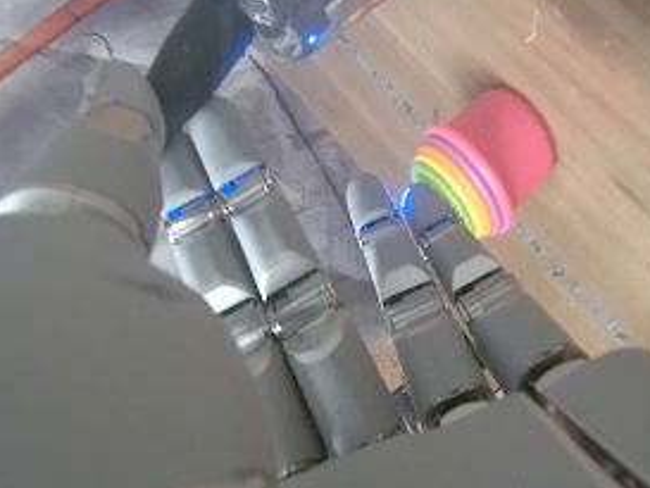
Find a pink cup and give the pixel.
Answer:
(494,163)
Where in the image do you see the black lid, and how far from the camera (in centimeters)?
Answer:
I can't spot any black lid.
